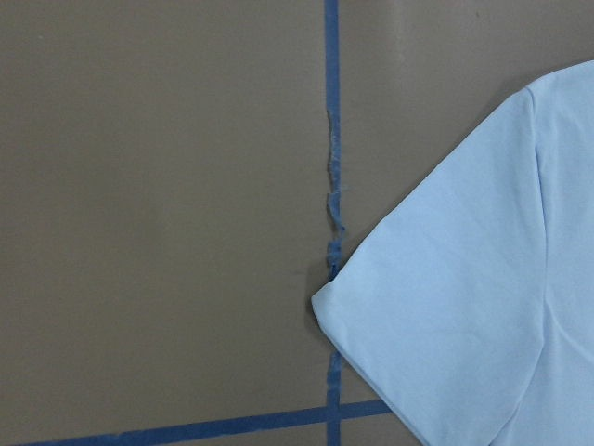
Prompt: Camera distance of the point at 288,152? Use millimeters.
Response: Its depth is about 286 mm.

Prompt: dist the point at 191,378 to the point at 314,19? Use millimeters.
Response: I get 249 mm.

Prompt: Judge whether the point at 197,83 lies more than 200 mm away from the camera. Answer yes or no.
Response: yes

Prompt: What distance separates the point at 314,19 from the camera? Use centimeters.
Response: Looks like 29.6 cm.

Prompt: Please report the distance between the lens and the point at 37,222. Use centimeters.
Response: Approximately 24.5 cm.

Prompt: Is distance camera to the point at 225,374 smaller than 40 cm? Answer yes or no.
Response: yes

